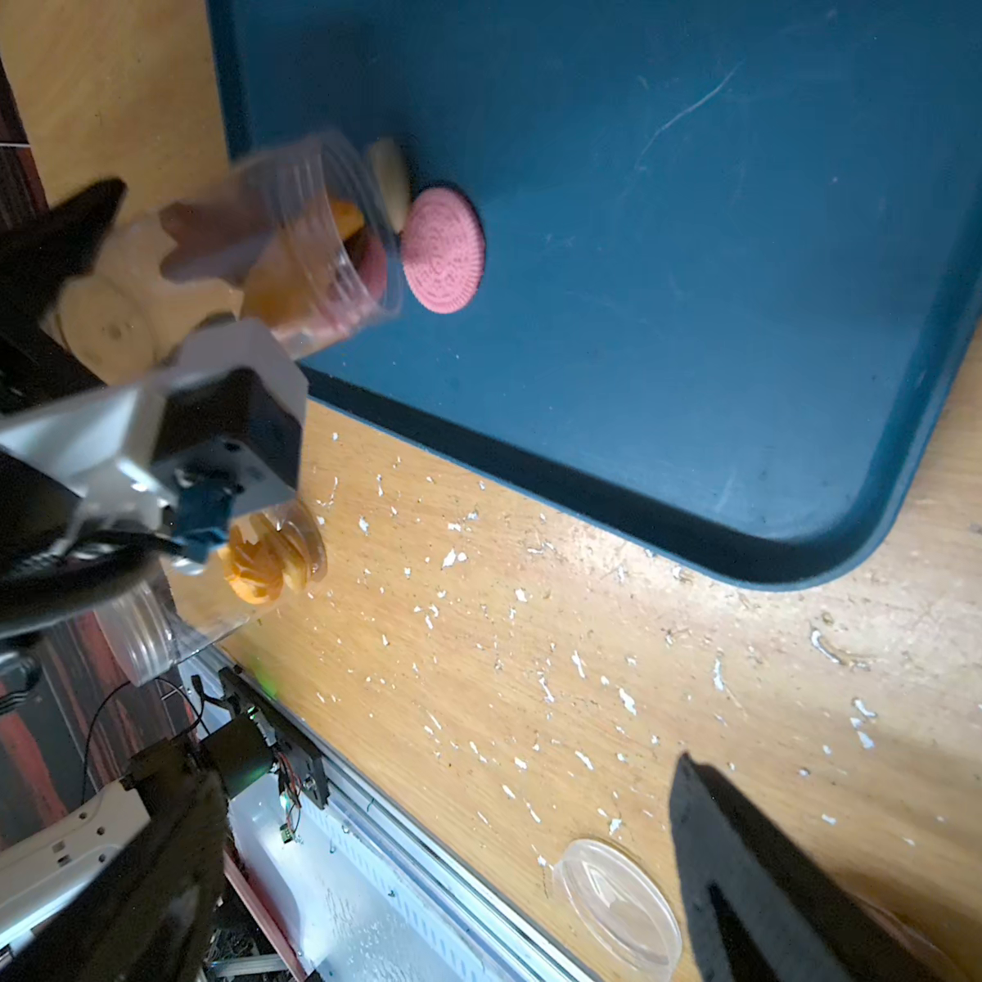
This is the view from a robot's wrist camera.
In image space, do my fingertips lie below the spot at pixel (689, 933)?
No.
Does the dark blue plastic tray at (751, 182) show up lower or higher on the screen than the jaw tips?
The dark blue plastic tray at (751, 182) is higher in the picture.
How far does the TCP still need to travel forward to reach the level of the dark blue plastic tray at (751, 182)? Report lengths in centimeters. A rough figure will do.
That'd be 10 cm.
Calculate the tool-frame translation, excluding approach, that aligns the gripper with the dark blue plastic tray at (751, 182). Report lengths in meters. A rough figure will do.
It's 0.08 m to the right and 0.09 m up in the gripper's frame.
